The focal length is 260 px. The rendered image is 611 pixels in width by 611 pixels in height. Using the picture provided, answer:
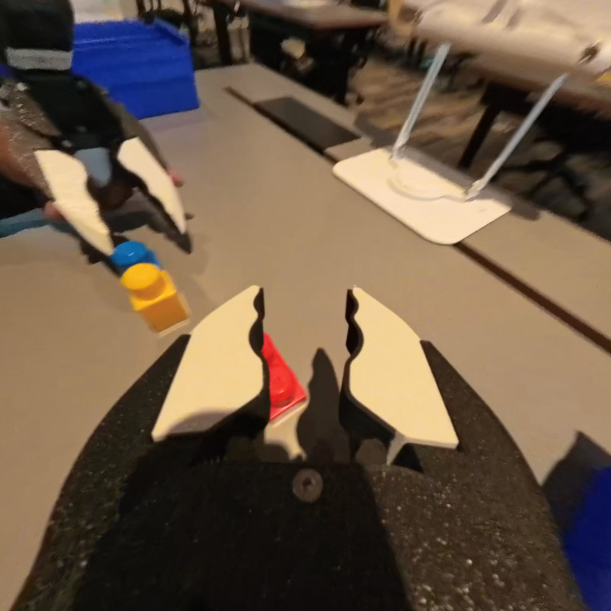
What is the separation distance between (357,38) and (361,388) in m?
3.153

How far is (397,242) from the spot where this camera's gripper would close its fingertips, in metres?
0.215

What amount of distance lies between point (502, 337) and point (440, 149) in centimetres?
262.7

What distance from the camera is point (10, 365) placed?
0.690 feet

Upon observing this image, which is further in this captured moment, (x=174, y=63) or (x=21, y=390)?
(x=174, y=63)

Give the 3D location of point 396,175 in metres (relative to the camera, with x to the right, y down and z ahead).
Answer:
(0.138, -0.197, 0.389)

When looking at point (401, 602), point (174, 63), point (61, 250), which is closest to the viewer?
point (401, 602)

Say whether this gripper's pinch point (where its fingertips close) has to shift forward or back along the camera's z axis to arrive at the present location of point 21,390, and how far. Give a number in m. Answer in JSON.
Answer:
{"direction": "forward", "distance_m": 0.056}

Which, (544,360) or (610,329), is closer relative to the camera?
(544,360)

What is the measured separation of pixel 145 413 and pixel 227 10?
4134mm

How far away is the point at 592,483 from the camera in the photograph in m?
0.177

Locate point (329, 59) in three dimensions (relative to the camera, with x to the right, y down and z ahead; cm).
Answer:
(21.4, -219.6, 228.4)

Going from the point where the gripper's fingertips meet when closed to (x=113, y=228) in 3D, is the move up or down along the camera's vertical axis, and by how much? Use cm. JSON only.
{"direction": "up", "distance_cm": 8.3}

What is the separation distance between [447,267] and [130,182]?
1.191ft

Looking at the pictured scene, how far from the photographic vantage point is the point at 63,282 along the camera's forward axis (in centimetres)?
26.2

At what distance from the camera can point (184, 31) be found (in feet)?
10.933

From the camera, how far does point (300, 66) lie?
299.2 centimetres

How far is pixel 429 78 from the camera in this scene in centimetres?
35.2

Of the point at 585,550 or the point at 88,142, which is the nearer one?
the point at 585,550

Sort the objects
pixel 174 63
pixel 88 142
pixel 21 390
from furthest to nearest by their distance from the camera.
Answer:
pixel 174 63 → pixel 88 142 → pixel 21 390

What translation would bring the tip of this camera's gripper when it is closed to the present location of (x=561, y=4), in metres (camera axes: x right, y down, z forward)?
(0.237, -0.267, 0.094)

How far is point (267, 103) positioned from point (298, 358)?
60.4 cm

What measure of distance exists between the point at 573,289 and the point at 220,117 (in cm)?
62.9

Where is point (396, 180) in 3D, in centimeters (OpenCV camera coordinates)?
(13.6, -18.6, 38.1)

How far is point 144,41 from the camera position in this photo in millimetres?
550

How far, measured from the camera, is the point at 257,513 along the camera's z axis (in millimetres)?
45

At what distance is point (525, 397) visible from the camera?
0.210 meters
